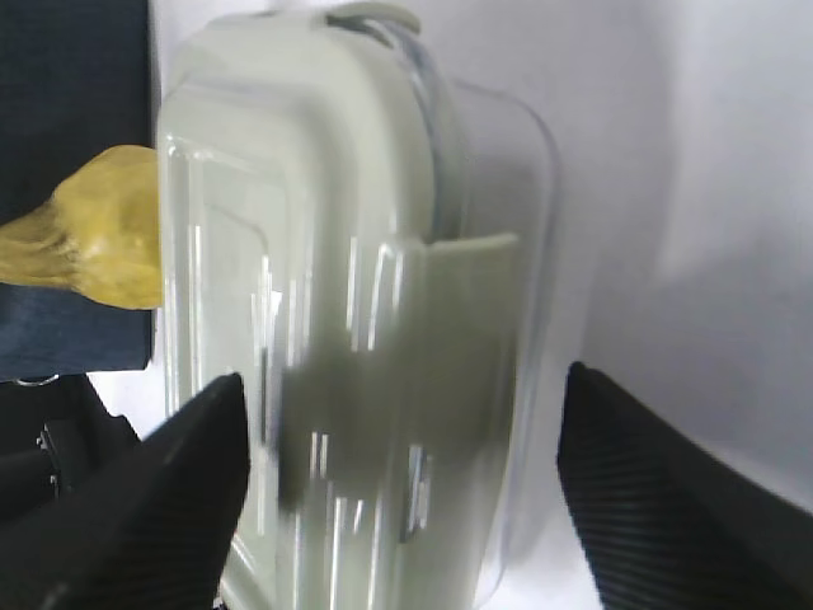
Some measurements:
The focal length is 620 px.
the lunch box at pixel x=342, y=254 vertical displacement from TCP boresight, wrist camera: 38 mm up
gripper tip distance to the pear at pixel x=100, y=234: 184 mm
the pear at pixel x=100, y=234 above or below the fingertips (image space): above
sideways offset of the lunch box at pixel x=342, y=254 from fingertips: 9 mm to the left
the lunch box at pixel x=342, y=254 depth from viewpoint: 94 mm
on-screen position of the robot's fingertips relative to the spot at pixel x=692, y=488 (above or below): above
